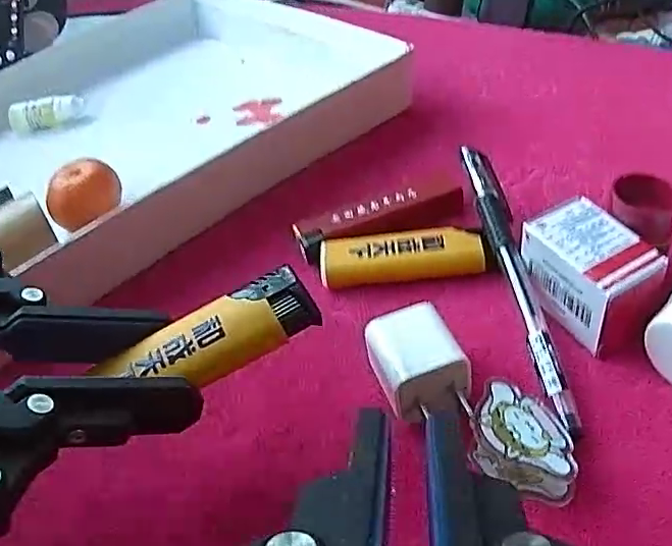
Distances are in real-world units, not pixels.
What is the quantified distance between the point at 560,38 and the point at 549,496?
37.0cm

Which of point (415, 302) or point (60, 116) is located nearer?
point (415, 302)

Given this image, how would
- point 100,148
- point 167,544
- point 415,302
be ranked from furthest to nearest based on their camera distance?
point 100,148, point 415,302, point 167,544

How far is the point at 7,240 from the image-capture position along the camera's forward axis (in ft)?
0.80

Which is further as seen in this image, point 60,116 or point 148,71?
point 148,71

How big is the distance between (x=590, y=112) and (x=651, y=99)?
49 mm

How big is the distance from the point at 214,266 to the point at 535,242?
143mm

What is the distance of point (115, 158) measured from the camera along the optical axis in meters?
0.37

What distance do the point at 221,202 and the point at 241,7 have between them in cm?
22.8

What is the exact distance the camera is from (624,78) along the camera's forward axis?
37.3 centimetres

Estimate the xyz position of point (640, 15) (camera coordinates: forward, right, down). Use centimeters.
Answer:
(56.7, 31.6, -27.4)

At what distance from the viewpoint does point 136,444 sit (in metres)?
0.22

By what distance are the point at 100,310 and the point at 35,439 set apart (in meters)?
0.06

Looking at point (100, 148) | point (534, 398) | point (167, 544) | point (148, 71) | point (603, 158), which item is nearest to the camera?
point (167, 544)

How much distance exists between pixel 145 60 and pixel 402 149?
0.26 m

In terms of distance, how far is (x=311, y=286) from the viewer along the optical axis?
0.872ft

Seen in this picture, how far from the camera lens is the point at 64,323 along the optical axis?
0.18 m

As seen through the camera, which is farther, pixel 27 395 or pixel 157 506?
pixel 157 506

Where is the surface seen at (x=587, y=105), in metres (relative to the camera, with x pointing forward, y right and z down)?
(0.352, 0.152, -0.103)

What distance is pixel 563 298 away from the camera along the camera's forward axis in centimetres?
22.1

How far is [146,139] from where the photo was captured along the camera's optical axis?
377mm

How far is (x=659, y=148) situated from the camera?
0.31 meters

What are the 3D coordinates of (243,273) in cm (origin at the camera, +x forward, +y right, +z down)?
(27.8, -4.1, 0.0)
